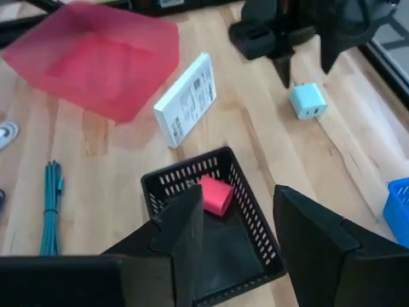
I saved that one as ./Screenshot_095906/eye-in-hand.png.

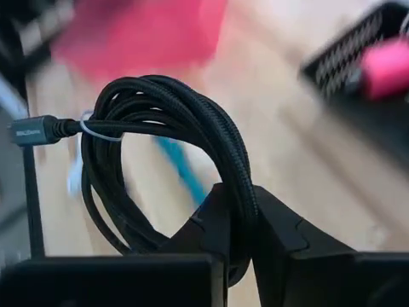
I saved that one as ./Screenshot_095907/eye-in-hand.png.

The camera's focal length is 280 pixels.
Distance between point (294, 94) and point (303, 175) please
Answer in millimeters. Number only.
94
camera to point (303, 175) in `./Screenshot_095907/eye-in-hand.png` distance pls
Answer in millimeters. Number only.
256
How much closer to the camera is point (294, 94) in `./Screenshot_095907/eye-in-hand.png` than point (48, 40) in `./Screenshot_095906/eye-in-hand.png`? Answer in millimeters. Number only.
235
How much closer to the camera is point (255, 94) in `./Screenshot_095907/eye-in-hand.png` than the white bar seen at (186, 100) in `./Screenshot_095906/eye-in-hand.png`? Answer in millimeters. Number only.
64
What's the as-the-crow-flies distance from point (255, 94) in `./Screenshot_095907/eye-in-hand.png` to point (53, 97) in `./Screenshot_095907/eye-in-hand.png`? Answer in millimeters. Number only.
375
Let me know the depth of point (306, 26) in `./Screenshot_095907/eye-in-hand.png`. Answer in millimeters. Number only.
330
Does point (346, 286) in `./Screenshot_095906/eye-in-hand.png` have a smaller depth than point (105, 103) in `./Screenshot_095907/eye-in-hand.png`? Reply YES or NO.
YES
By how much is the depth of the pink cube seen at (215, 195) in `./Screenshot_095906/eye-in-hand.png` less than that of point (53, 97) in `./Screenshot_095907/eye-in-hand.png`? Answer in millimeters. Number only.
168
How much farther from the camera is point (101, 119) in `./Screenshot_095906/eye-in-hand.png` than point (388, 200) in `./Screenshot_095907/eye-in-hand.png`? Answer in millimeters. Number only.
244
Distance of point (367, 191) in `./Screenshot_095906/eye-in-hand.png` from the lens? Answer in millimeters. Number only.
344
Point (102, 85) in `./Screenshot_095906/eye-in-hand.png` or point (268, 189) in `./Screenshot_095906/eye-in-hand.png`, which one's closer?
point (268, 189) in `./Screenshot_095906/eye-in-hand.png`
